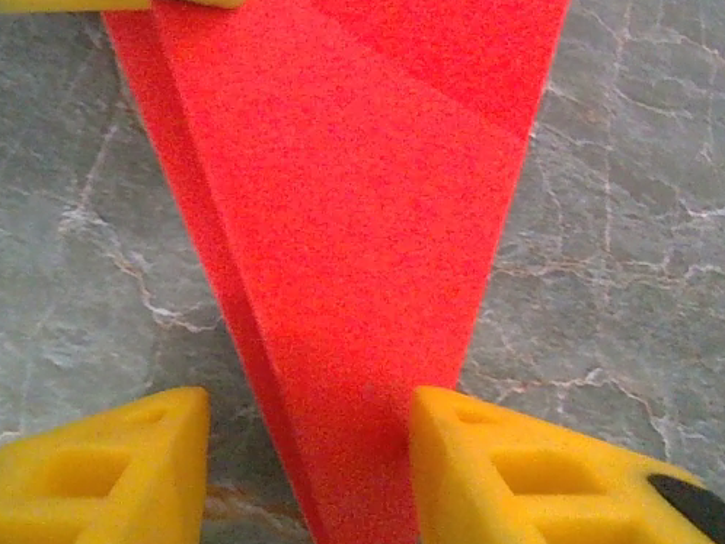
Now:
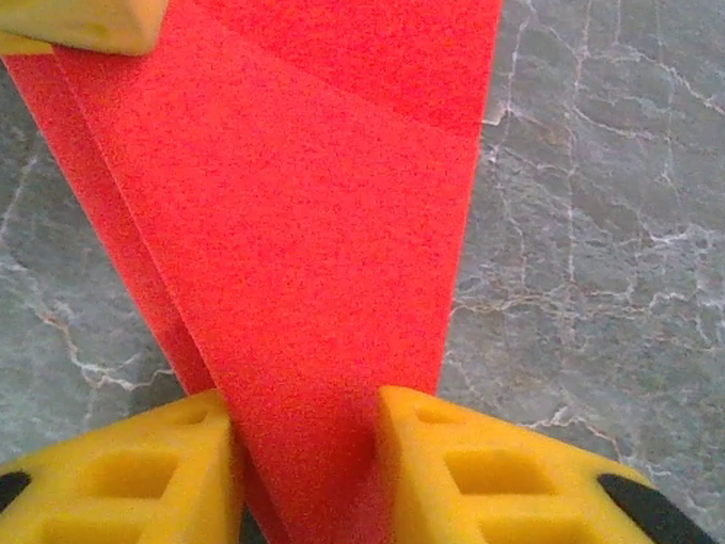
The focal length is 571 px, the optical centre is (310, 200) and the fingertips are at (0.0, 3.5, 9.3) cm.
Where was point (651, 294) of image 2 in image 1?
[687, 266]
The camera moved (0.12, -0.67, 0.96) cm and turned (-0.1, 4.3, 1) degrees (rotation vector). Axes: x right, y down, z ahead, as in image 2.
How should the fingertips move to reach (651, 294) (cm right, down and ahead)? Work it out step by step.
Same point in image 1: (687, 266)
Lens distortion: small
Without the rotation = (687, 266) rotated by (0.1, -4.3, -1) degrees = (629, 256)
Disparity in y = 256 − 294 = -38 px
Pixels from centre = 256 − 200 = 56 px
Depth = (focal length × move down − pixels from centre × move ahead) ÷ disparity = (571 × (-0.67) − 56 × 0.96) ÷ (-38) = (-382.57 − 53.76) ÷ (-38) = -436.33 ÷ (-38) = 11.5 cm
Right of the camera = (x − centre x) × depth ÷ focal length = (651 − 310) × 11.5 ÷ 571 = 6.9 cm
Down from the camera = (y − centre y) × depth ÷ focal length = (294 − 200) × 11.5 ÷ 571 = 1.9 cm
From the fingertips = (right, down, depth) − fingertips = (6.9, 1.9, 11.5) − (0.0, 3.5, 9.3) = (6.9, -1.6, 2.2) cm
Between the fingers? no
